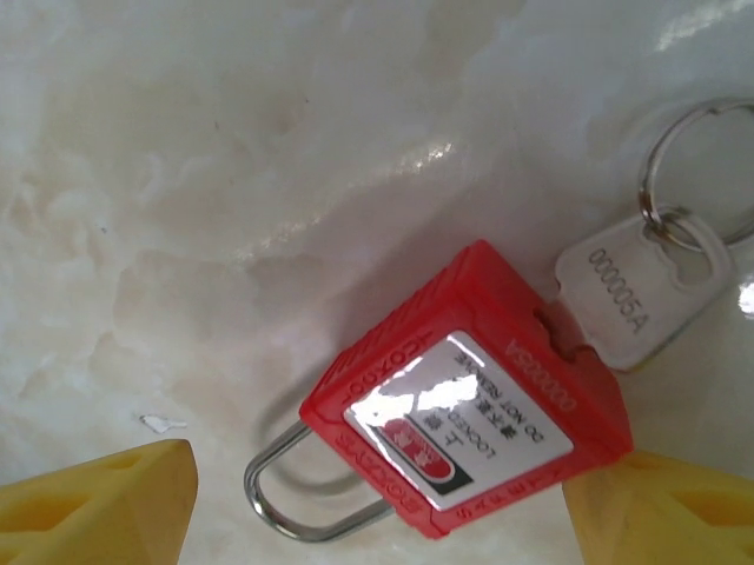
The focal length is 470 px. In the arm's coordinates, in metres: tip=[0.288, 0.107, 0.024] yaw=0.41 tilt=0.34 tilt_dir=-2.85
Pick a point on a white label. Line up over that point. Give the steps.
White label: at (451, 420)
Where the gripper would land: (380, 462)
Error right in the picture ~ 0.014 m
Error up in the picture ~ 0.018 m
Picture right, in the arm's axes = (cos(yaw), sin(yaw)) = (cos(0.41), sin(0.41)) = (0.917, 0.399)
Picture up, in the arm's axes = (-sin(yaw), cos(yaw)) = (-0.399, 0.917)
Move = error right * picture right + error up * picture up = 0.014 * (0.917, 0.399) + 0.018 * (-0.399, 0.917) = (0.006, 0.022) m
Target = tip + move = (0.288, 0.107) + (0.006, 0.022) = (0.294, 0.129) m
Distance to move = sqrt(0.006**2 + 0.022**2) = 0.023 m
Lined up before the move (within 0.02 m)? 0.023 >= 0.02, so no
